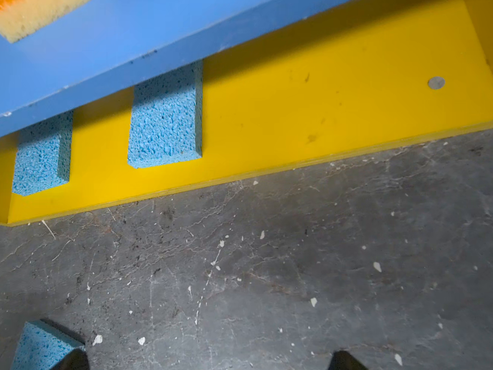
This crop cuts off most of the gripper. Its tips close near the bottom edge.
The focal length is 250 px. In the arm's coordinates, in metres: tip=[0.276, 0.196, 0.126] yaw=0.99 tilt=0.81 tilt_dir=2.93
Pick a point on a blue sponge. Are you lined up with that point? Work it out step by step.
Blue sponge: pixel (164, 139)
Spot straight below the gripper: (266, 326)
Gap right in the image ≈ -0.083 m
Gap up in the image ≈ 0.155 m
Image right, in the arm's axes = (cos(yaw), sin(yaw)) = (cos(0.99), sin(0.99)) = (0.549, 0.836)
Image up, in the arm's axes = (-sin(yaw), cos(yaw)) = (-0.836, 0.549)
Move = gap right × image right + gap up × image up = -0.083 × (0.549, 0.836) + 0.155 × (-0.836, 0.549) = (-0.175, 0.016) m
Target = tip + move = (0.276, 0.196) + (-0.175, 0.016) = (0.101, 0.212) m
Distance to move = √((-0.175)² + 0.016²) = 0.176 m
Lined up (within 0.02 m)? 0.176 ≥ 0.02, so no
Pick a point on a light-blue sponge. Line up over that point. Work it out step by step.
Light-blue sponge: pixel (44, 347)
Spot straight below the gripper: (266, 326)
Gap right in the image ≈ -0.218 m
Gap up in the image ≈ -0.026 m
Image right, in the arm's axes = (cos(yaw), sin(yaw)) = (cos(0.99), sin(0.99)) = (0.549, 0.836)
Image up, in the arm's axes = (-sin(yaw), cos(yaw)) = (-0.836, 0.549)
Move = gap right × image right + gap up × image up = -0.218 × (0.549, 0.836) + (-0.026) × (-0.836, 0.549) = (-0.098, -0.197) m
Target = tip + move = (0.276, 0.196) + (-0.098, -0.197) = (0.178, -0.001) m
Distance to move = √((-0.098)² + (-0.197)²) = 0.220 m
Lined up before moving (within 0.02 m)? 0.220 ≥ 0.02, so no
